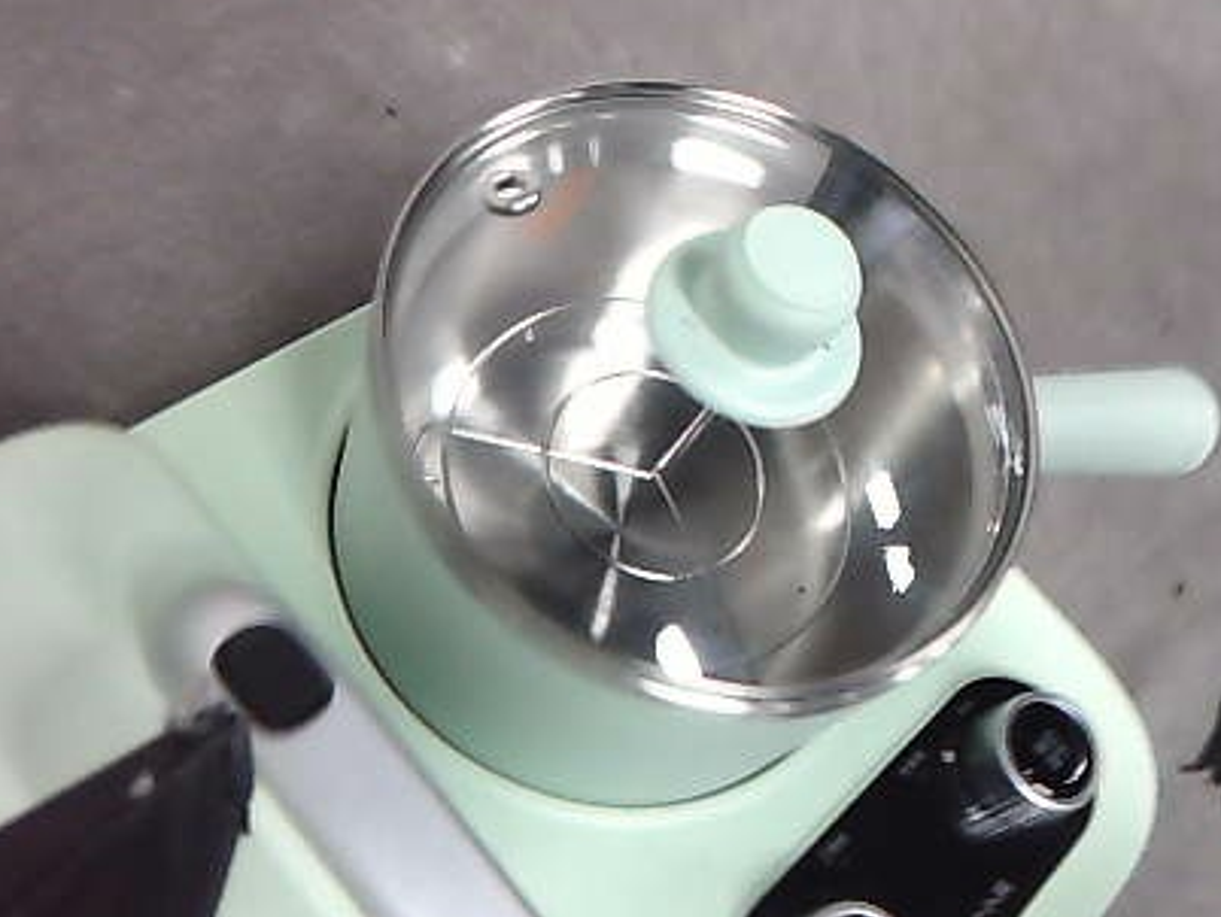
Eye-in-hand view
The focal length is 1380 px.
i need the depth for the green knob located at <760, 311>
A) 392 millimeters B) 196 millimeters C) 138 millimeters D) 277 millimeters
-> D) 277 millimeters
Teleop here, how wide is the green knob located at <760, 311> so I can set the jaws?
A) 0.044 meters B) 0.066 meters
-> A) 0.044 meters
